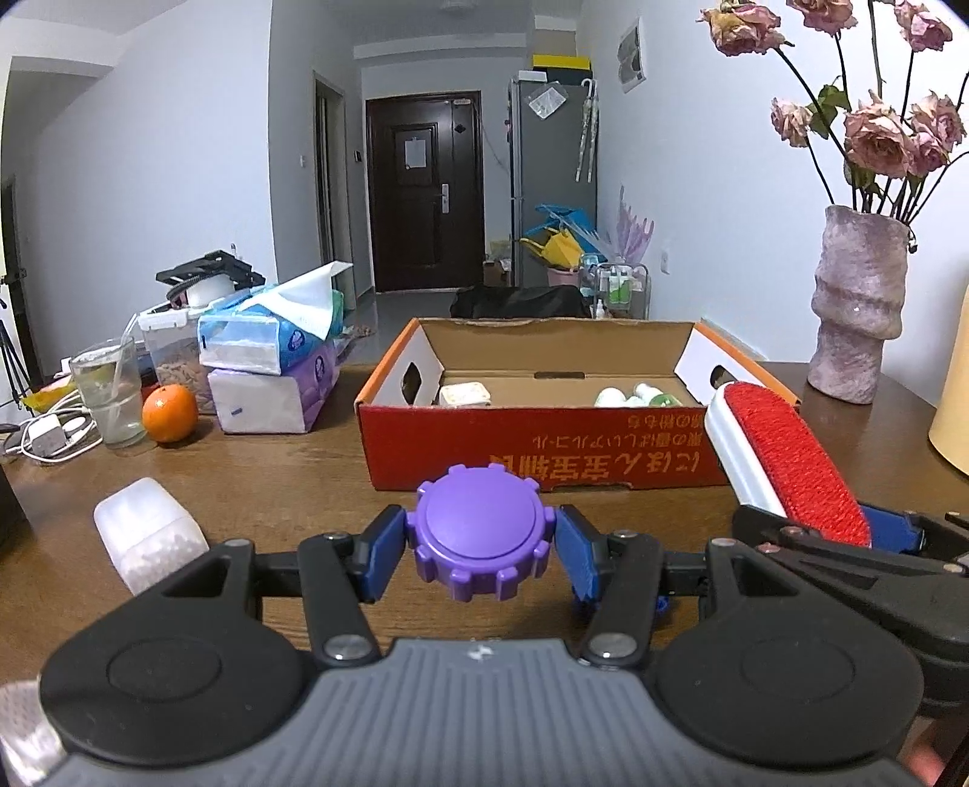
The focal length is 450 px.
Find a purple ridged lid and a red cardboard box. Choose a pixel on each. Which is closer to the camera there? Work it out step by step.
Purple ridged lid: pixel (479, 528), depth ≈ 14.2 cm
Red cardboard box: pixel (543, 373), depth ≈ 51.8 cm
Compare the depths: 14.2 < 51.8
Closer: purple ridged lid
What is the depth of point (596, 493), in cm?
31.8
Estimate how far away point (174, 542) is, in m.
0.22
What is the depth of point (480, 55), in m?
3.53
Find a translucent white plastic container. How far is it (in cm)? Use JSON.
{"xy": [149, 536], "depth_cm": 21.4}
